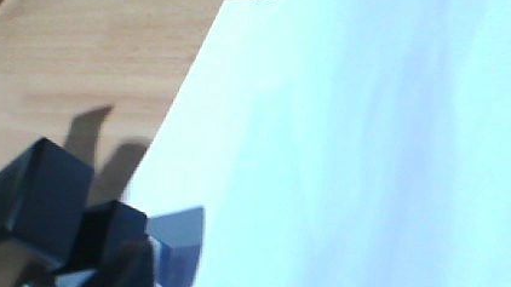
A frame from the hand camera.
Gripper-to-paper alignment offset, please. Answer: Right: 0.030 m / up: 0.005 m.
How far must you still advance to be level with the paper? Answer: 0.073 m.
